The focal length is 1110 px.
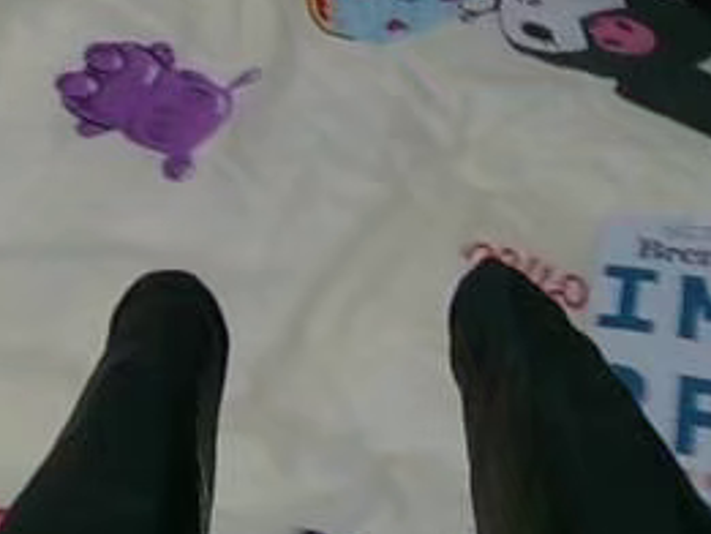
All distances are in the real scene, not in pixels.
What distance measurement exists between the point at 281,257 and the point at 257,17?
0.671 feet

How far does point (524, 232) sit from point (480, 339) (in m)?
0.478

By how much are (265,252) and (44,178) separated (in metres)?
0.130

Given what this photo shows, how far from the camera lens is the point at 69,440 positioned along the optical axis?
0.082 metres

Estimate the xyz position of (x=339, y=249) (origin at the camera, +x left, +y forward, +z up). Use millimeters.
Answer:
(8, 560, 10)

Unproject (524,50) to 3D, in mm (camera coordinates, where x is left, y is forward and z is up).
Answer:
(-101, 670, 131)

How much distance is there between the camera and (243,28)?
0.683 meters

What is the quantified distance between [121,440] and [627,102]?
59.4 cm

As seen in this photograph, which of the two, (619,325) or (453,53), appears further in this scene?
(453,53)

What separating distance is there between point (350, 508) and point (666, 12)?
41.4cm

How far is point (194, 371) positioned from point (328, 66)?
1.905ft

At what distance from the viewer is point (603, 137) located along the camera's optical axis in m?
0.618

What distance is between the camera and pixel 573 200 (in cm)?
58.7

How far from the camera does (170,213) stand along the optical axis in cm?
57.5

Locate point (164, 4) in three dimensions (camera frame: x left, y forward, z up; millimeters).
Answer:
(122, 696, 169)

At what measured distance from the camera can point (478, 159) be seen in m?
0.607

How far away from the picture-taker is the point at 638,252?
55.9cm

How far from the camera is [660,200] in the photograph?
58.3 cm

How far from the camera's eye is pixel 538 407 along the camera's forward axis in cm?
8.6
